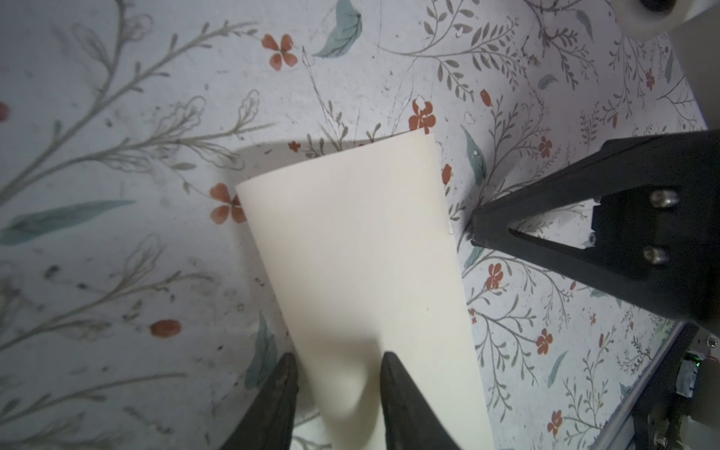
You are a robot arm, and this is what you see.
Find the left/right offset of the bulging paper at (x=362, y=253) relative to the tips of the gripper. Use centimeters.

1.0 cm to the right

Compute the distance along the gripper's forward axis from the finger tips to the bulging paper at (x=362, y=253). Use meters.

about 0.021 m

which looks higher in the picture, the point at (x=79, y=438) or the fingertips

the fingertips

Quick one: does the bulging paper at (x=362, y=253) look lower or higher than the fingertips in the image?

higher

